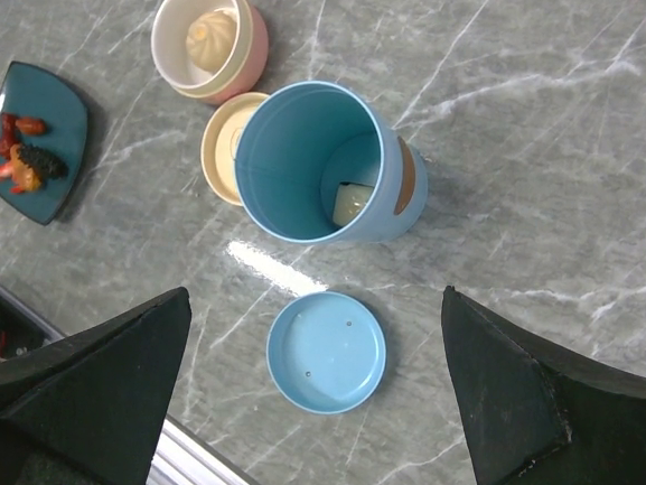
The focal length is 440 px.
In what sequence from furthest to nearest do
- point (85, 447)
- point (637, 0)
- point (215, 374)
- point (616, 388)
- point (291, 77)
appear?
point (215, 374) → point (291, 77) → point (637, 0) → point (85, 447) → point (616, 388)

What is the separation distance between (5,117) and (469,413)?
706mm

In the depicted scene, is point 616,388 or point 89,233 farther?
point 89,233

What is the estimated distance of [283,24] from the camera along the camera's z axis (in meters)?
0.460

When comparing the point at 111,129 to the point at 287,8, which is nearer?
the point at 287,8

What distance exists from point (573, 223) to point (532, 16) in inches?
7.06

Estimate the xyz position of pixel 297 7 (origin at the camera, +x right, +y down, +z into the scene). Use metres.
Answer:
(-0.027, -0.243, 0.454)

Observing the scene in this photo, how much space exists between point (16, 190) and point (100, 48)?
0.225 m

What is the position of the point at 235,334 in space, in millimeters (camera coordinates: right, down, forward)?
(-96, 101, 486)

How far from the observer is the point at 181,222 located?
0.513m

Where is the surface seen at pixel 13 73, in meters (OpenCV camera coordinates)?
(-0.418, -0.229, 0.595)

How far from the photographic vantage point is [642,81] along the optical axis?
339mm

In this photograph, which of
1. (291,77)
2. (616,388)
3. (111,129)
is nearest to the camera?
(616,388)

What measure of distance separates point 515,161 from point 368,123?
0.134m

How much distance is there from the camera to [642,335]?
0.341 m

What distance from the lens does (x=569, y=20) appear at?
1.176 feet

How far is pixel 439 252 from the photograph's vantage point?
0.401 meters

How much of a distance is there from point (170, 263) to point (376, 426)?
29.4cm

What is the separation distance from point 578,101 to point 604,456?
1.221ft

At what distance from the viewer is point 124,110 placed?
546mm

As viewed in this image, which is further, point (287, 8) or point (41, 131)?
point (41, 131)

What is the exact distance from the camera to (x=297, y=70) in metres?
0.454

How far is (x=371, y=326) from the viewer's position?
41.9cm
